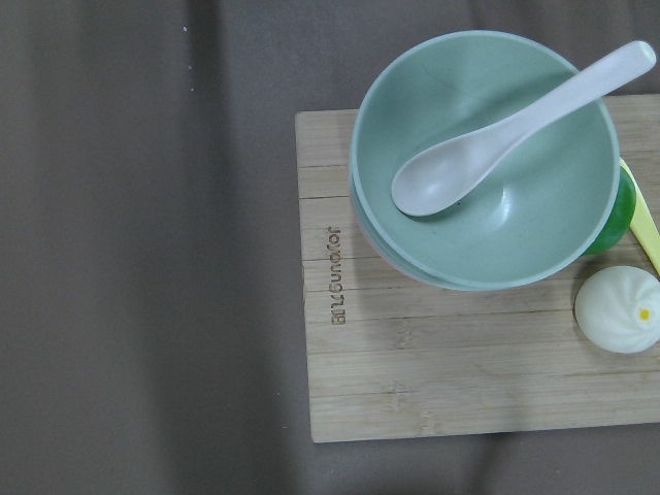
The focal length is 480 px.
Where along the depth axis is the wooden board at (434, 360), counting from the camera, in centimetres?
Looks like 34.6 centimetres.

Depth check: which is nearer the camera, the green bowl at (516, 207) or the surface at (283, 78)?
The nearer one is the green bowl at (516, 207).

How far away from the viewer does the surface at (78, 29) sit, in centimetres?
The surface at (78, 29) sits about 35.9 centimetres away.

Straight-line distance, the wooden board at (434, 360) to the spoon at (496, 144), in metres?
Best guess: 0.161 metres.

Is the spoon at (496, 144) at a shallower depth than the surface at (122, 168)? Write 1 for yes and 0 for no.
1

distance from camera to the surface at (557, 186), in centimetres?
The surface at (557, 186) sits about 27.6 centimetres away.

